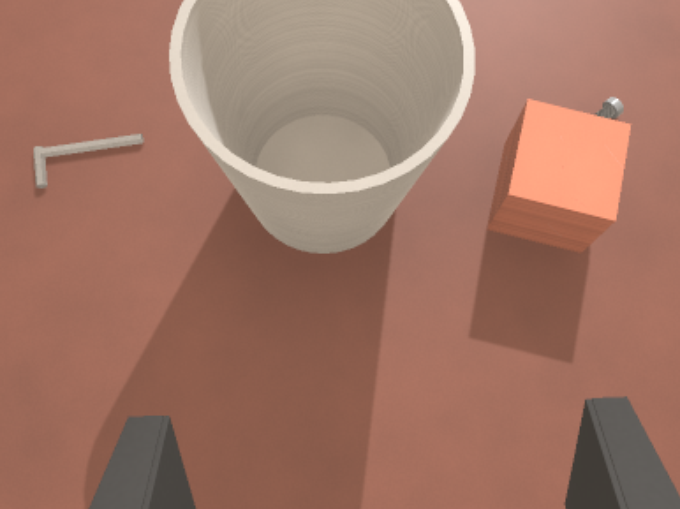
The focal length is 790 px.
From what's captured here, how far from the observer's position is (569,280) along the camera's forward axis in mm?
286

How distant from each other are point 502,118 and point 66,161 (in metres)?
0.17

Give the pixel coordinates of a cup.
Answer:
(321, 76)

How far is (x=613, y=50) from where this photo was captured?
12.37 inches

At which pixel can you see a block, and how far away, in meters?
[559, 177], 0.259 meters

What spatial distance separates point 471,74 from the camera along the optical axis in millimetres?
207

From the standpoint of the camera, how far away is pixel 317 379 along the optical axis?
0.27 meters

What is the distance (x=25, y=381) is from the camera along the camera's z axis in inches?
10.69

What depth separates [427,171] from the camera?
297 millimetres

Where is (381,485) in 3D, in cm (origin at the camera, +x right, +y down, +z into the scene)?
(1.4, 7.7, 26.4)

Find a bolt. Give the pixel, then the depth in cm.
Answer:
(610, 108), 30.0 cm

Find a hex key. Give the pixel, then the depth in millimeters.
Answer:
(76, 148), 293 millimeters

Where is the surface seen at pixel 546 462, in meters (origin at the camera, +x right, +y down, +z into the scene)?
(0.071, 0.071, 0.267)

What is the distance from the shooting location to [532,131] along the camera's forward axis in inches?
10.36

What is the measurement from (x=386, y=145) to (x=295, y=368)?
0.288ft

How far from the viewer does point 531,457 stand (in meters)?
0.27
